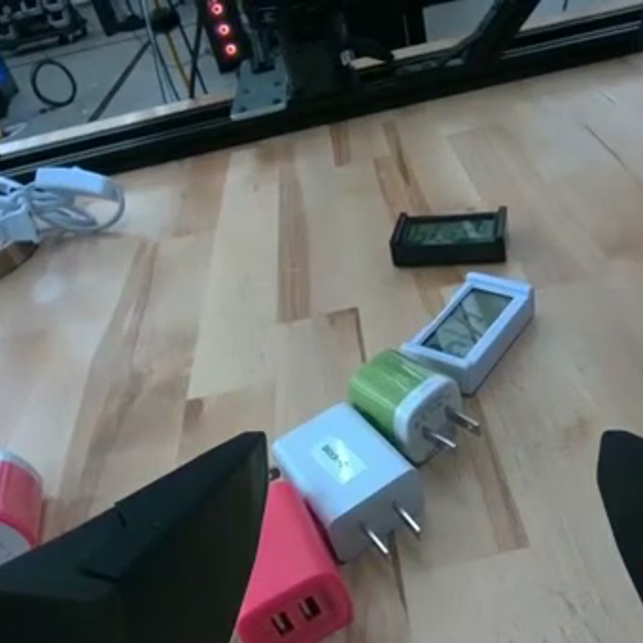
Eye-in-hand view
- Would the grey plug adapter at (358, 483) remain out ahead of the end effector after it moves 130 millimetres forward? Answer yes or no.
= No.
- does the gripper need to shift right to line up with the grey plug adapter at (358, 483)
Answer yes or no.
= No.
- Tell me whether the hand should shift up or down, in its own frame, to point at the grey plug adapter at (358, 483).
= Down.
